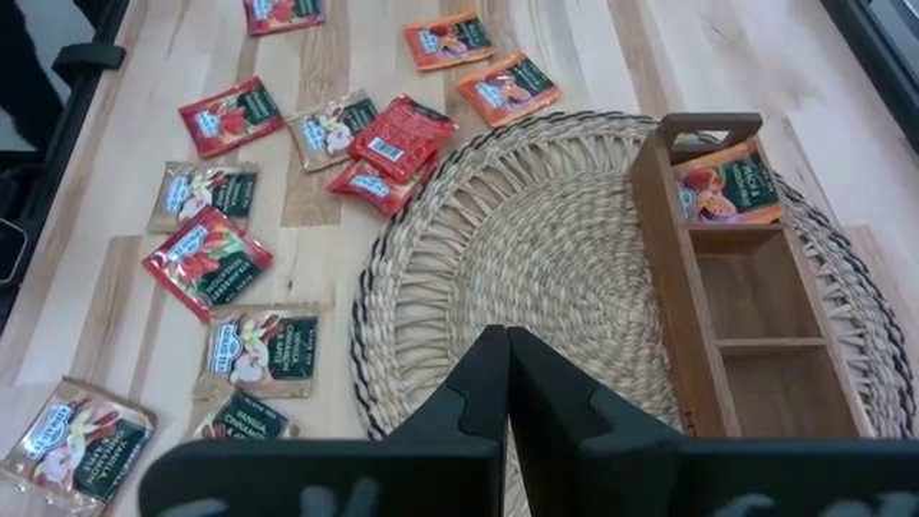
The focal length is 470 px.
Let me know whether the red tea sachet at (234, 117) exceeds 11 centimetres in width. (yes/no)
no

